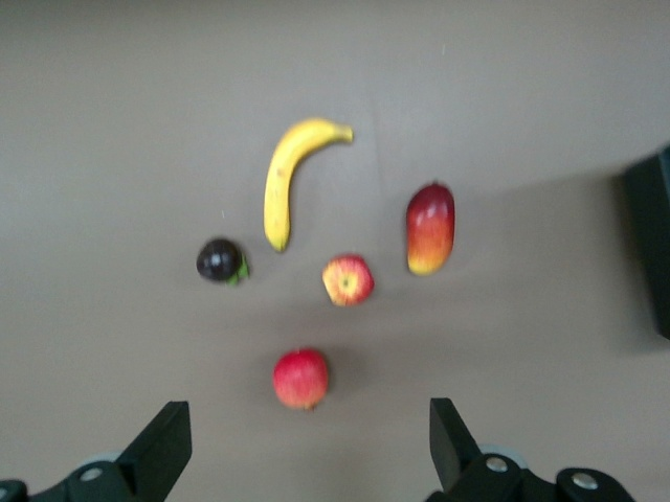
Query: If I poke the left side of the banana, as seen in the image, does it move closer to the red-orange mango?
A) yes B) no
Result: A)
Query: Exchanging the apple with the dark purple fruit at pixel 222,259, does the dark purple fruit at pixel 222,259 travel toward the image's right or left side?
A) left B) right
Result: B)
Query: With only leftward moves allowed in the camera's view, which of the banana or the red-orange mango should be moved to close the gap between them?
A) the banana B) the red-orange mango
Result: B)
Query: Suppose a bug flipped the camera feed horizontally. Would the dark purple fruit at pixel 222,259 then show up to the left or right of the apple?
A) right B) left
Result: A)
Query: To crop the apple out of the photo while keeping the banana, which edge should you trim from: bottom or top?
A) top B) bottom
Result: B)
